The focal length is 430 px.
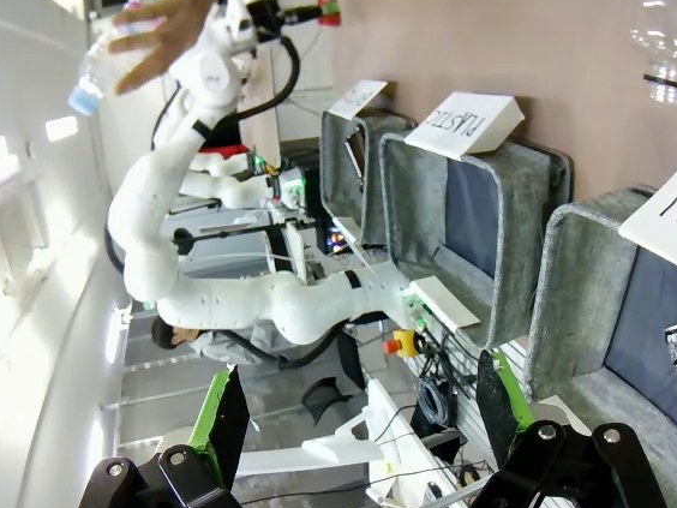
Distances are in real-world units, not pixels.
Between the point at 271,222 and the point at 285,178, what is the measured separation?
415 millimetres

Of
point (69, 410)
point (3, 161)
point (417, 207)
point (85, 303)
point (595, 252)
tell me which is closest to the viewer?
point (595, 252)

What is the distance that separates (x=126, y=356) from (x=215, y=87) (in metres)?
4.35

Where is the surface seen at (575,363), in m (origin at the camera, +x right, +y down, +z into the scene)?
(0.257, 0.117, 0.416)

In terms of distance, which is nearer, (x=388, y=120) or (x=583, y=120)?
(x=583, y=120)

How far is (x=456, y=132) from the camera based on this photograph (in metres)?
0.47

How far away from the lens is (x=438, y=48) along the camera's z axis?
0.60 meters

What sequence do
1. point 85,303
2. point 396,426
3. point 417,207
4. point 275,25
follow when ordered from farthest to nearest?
point 85,303, point 396,426, point 275,25, point 417,207

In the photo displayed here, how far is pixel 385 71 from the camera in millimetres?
770

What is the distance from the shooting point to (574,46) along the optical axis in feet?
1.19

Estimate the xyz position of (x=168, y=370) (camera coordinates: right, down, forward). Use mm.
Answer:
(-1764, 1194, 4187)

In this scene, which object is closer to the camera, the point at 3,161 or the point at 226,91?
the point at 226,91

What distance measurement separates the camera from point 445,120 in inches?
19.85

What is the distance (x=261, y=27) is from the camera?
2.532 feet

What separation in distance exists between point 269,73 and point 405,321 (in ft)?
4.42

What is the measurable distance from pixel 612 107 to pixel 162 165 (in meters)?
0.74

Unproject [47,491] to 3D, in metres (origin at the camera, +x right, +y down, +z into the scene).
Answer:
(-1.730, 1.382, 1.887)

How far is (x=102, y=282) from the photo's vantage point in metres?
4.28

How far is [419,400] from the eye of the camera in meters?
1.13

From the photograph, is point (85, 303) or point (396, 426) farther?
point (85, 303)

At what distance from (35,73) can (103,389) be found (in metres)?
2.93

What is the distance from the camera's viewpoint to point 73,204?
3.77 m

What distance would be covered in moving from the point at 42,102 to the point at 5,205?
1.45 m
